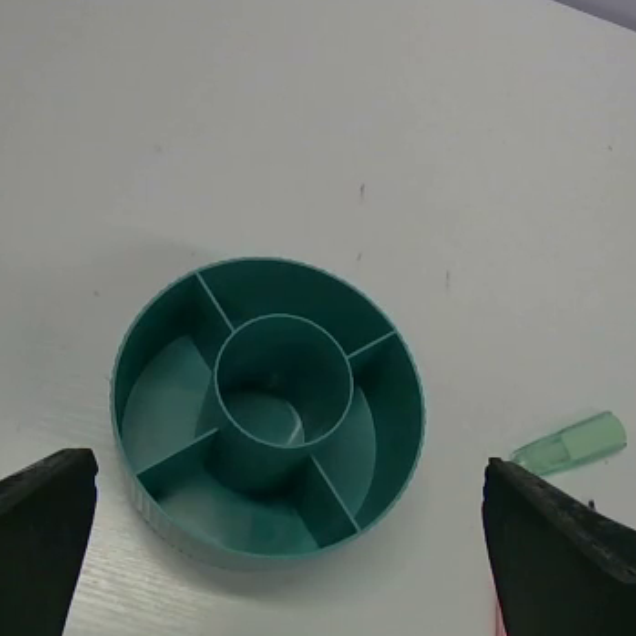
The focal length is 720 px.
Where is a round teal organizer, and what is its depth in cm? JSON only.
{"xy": [266, 392], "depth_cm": 41.5}
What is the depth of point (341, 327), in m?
0.378
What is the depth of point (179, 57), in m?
0.506
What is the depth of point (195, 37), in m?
0.516
